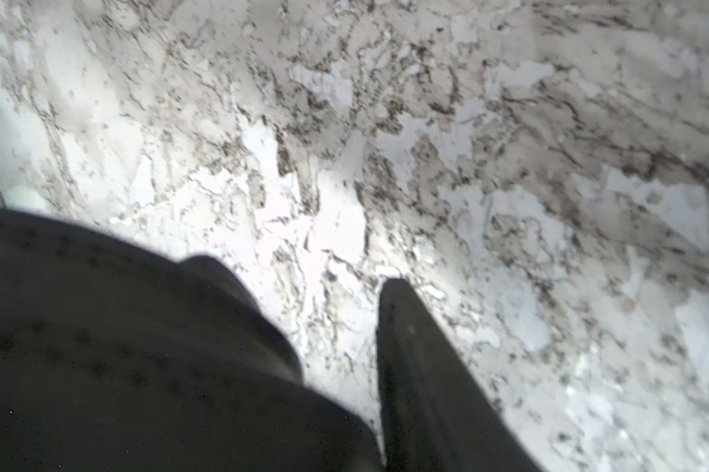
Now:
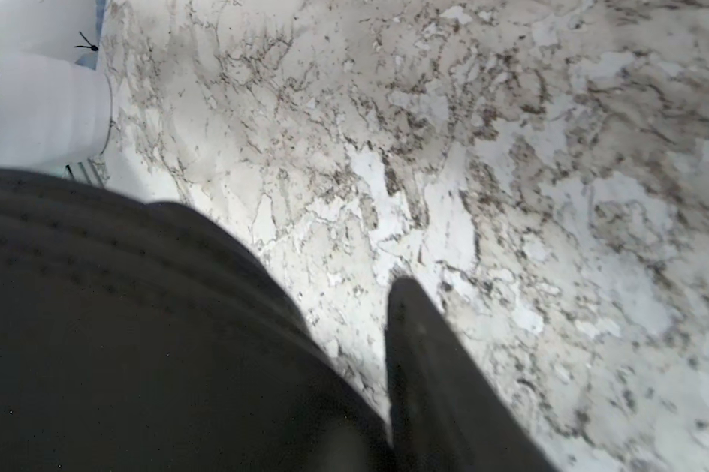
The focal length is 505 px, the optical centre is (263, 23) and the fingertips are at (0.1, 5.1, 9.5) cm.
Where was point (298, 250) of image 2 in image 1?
[177, 218]
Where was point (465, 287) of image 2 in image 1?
[350, 279]
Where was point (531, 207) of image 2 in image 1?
[426, 209]
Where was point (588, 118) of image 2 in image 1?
[497, 127]
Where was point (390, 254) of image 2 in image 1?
[276, 236]
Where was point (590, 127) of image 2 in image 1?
[498, 137]
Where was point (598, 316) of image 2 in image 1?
[479, 325]
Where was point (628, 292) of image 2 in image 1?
[512, 306]
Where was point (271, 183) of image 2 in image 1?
[153, 144]
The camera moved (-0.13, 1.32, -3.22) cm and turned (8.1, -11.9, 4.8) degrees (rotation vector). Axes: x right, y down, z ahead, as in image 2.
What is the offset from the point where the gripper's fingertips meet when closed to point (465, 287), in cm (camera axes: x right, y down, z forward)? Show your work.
Same point in image 1: (350, 279)
Lens distortion: small
Corrected for the turn = (350, 279) rotated by (-8.1, 11.9, -4.8) degrees = (506, 384)
Parallax in y = 384 − 287 = 97 px
Pixels from centre = 384 − 23 = 361 px
Depth = (focal length × move down − pixels from centre × move ahead) ÷ parallax = (505 × 1.32 − 361 × (-3.22)) ÷ 97 = (666.6 − (-1162.42)) ÷ 97 = 1829.02 ÷ 97 = 18.9 cm
Right of the camera ≈ 7.6 cm
Down from the camera ≈ 9.2 cm
From the fingertips = (right, down, depth) − fingertips = (7.6, 9.2, 18.9) − (0.1, 5.1, 9.5) = (7.5, 4.1, 9.4) cm
Is that point where the fingertips would close? no
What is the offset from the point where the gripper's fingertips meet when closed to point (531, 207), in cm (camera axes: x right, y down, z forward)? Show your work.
Same point in image 1: (426, 209)
Lens distortion: small
Corrected for the turn = (426, 209) rotated by (-8.1, 11.9, -4.8) degrees = (591, 298)
Parallax in y = 298 − 207 = 91 px
Pixels from centre = 298 − 23 = 275 px
Depth = (focal length × move down − pixels from centre × move ahead) ÷ parallax = (505 × 1.32 − 275 × (-3.22)) ÷ 91 = (666.6 − (-885.5)) ÷ 91 = 1552.1 ÷ 91 = 17.1 cm
Right of the camera ≈ 9.1 cm
Down from the camera ≈ 5.8 cm
From the fingertips = (right, down, depth) − fingertips = (9.1, 5.8, 17.1) − (0.1, 5.1, 9.5) = (9.0, 0.7, 7.6) cm
Is that point where the fingertips would close? no
